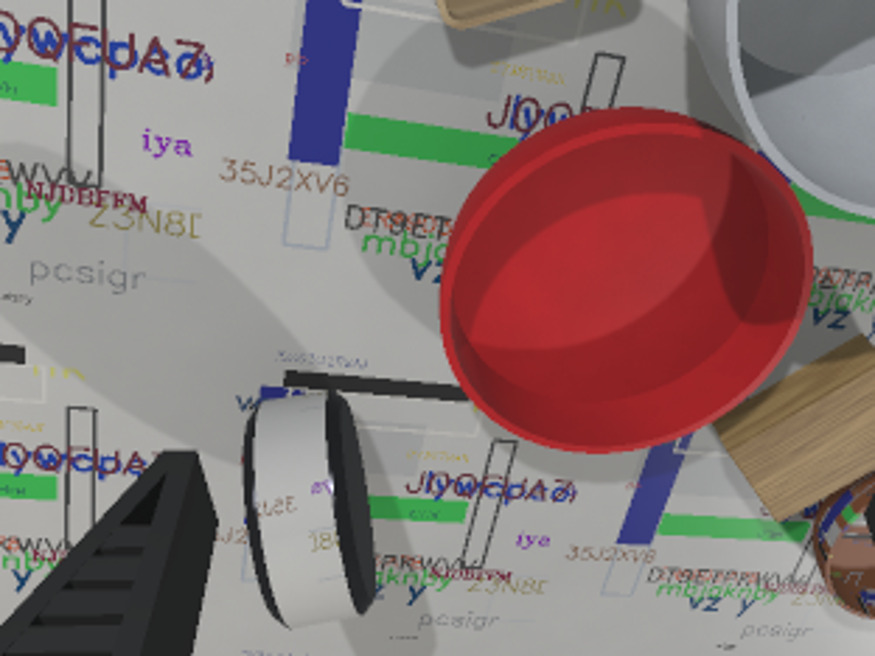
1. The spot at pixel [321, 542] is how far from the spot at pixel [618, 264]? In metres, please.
~0.154 m.
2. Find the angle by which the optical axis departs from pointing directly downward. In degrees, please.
~33°.
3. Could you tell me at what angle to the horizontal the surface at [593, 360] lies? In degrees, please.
~0°.
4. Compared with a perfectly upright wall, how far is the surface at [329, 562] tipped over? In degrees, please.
~75°.
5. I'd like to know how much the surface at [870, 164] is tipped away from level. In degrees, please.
~82°.
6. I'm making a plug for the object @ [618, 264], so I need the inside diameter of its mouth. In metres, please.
~0.136 m.
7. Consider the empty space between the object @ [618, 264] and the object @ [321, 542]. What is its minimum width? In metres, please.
~0.043 m.
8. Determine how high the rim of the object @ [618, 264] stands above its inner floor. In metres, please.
~0.026 m.
